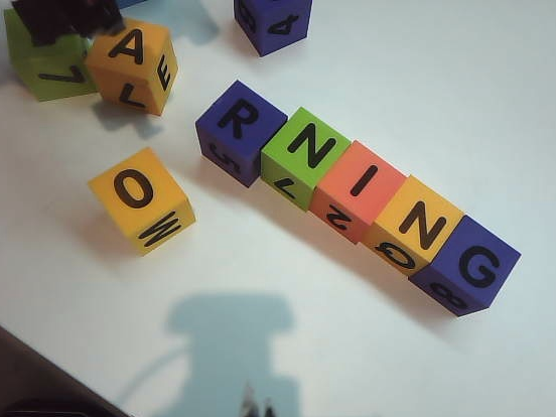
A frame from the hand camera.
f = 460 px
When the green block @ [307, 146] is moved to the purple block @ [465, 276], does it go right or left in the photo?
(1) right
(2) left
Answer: 1
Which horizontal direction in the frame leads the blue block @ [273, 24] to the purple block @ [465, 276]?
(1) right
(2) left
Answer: 1
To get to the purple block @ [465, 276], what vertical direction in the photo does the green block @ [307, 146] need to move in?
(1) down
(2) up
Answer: 1
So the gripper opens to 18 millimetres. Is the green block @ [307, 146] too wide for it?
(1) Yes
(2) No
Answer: 1
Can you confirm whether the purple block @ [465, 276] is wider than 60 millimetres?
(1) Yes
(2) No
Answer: 2
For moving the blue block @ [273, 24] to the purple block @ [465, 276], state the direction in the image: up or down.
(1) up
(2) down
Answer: 2
